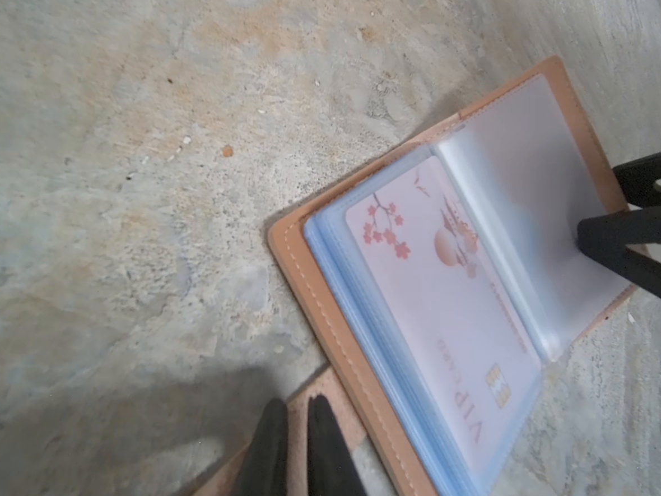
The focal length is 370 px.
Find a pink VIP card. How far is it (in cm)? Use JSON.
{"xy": [424, 255], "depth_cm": 13.1}
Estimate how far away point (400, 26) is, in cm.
16.7
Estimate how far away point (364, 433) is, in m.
0.13
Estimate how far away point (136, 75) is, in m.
0.10
